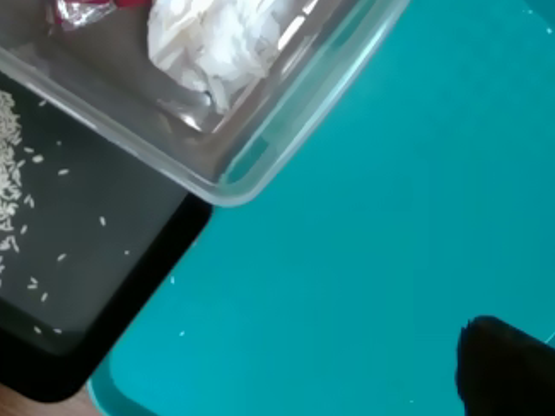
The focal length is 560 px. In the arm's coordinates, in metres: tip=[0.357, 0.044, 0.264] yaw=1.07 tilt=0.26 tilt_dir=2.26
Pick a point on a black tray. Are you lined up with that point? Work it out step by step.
Black tray: pixel (45, 367)
Where the gripper would land: (153, 106)
Gap right in the picture ≈ -0.077 m
Gap up in the picture ≈ -0.181 m
Picture right, in the arm's axes = (cos(yaw), sin(yaw)) = (cos(1.07), sin(1.07)) = (0.480, 0.877)
Picture up, in the arm's axes = (-sin(yaw), cos(yaw)) = (-0.877, 0.480)
Move = gap right * picture right + gap up * picture up = -0.077 * (0.480, 0.877) + (-0.181) * (-0.877, 0.480) = (0.122, -0.154) m
Target = tip + move = (0.357, 0.044) + (0.122, -0.154) = (0.479, -0.110) m
Distance to move = sqrt(0.122^2 + (-0.154)^2) = 0.196 m
Lined up (within 0.02 m)? 0.196 >= 0.02, so no
